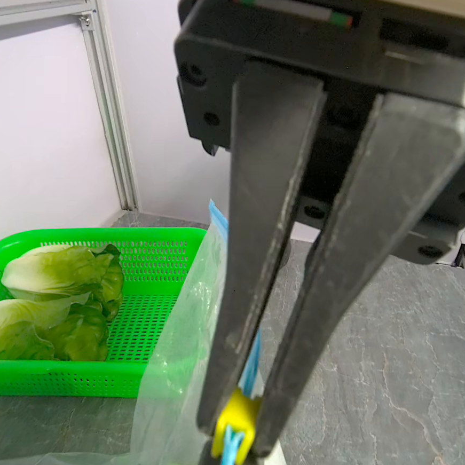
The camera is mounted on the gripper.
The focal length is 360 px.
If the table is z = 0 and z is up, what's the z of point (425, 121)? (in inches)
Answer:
~15.1 inches
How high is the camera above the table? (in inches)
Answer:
~16.0 inches
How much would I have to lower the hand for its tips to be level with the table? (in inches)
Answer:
~12.2 inches
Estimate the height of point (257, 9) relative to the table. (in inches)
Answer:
~15.7 inches
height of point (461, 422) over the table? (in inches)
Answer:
~0.0 inches
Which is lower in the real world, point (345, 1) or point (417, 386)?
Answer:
Point (417, 386)
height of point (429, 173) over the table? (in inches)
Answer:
~14.8 inches
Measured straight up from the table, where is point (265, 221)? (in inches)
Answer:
~14.4 inches
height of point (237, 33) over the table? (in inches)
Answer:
~15.6 inches
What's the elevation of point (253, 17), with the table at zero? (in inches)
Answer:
~15.7 inches
